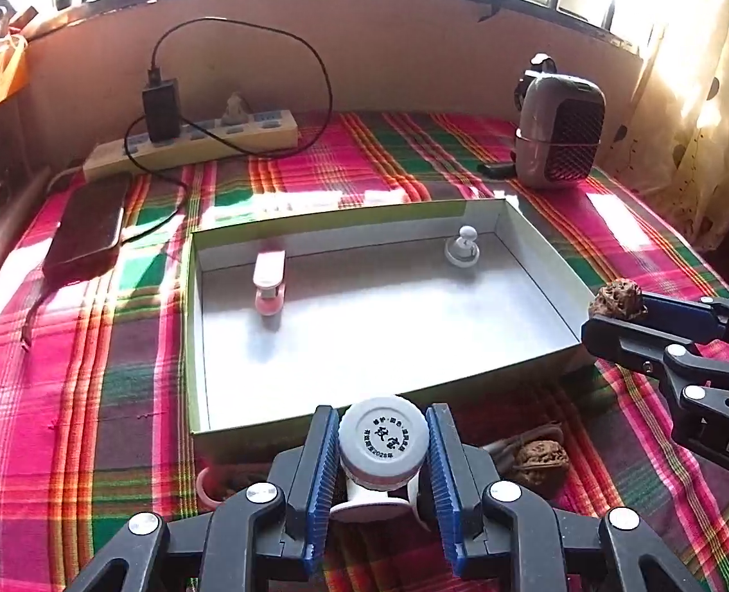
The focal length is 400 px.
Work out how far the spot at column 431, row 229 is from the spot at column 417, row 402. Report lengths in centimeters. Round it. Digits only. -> 16
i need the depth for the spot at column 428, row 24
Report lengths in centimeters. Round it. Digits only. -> 46
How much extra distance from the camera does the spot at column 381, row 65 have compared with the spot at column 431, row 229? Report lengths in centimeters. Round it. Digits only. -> 19
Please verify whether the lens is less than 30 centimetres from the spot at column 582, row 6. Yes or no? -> No
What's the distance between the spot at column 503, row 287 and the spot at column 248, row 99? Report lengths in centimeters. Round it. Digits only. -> 42
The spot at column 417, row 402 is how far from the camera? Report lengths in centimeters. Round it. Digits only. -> 18
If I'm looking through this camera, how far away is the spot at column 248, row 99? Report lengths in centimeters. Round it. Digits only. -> 48
